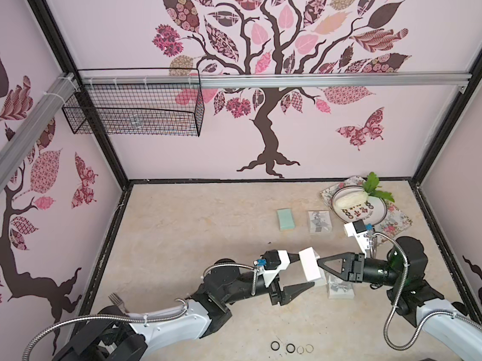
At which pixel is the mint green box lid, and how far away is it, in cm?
(285, 221), 107.4 cm
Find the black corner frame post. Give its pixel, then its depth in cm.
(467, 95), 96.5 cm
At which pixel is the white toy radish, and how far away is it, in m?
(371, 186), 1.161 m
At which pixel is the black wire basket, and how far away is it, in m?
(148, 102), 0.969 m
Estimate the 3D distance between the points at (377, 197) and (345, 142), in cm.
24.0
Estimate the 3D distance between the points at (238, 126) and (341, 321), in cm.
72.0
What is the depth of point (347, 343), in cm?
84.0
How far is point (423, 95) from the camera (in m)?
1.026
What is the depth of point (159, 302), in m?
0.915
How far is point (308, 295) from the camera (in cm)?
93.3
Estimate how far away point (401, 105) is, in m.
1.053
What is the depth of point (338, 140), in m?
1.153
